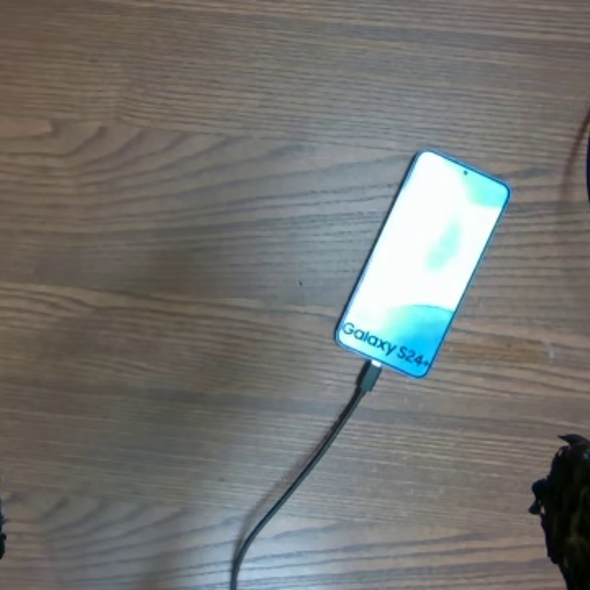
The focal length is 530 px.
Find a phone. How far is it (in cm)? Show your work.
Pixel: (446, 212)
Edge pixels: (378, 361), (467, 166)
Apparent size = sqrt((467 - 378)^2 + (361 - 166)^2) = 214 px
Physical size: about 15.7 cm
Distance from the camera = focal length * physical size / apparent size = 530 * 15.7 / 214 = 38.9 cm
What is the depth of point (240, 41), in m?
0.391
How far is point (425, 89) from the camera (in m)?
0.393
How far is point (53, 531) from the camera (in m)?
0.411
